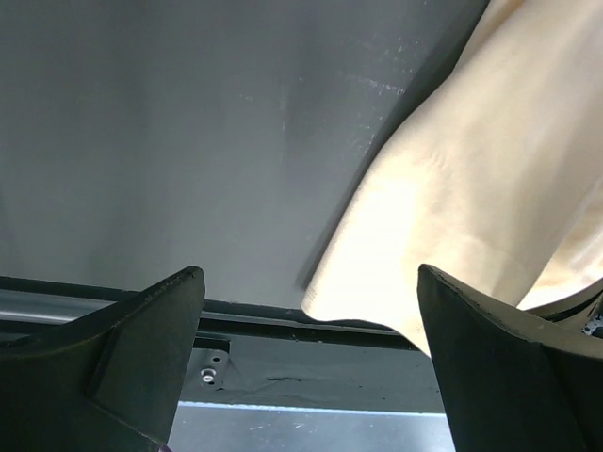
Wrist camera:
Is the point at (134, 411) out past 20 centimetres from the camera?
No
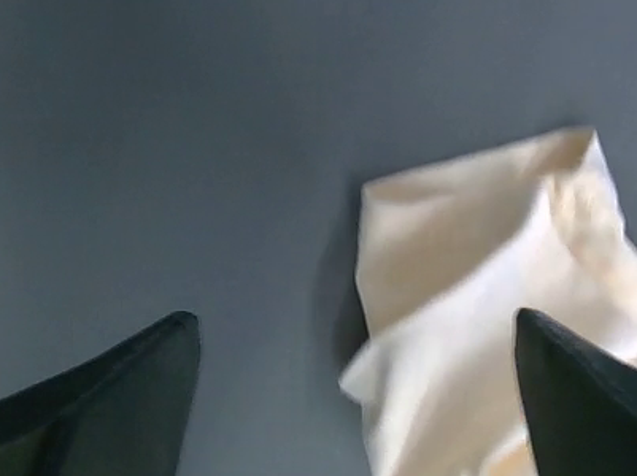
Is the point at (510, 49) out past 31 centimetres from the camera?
No
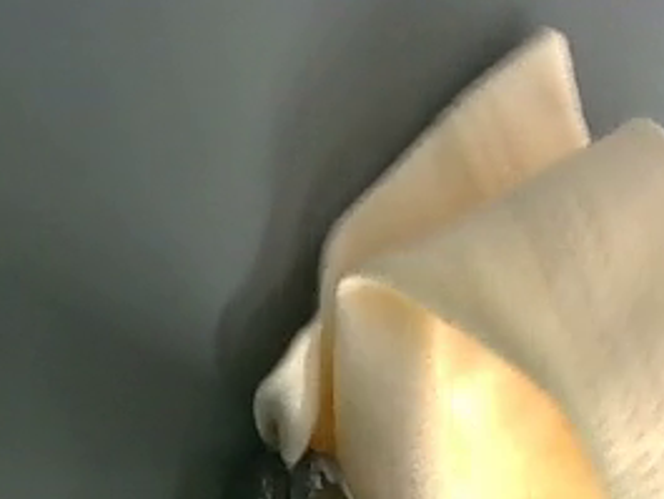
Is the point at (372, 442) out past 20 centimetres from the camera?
No
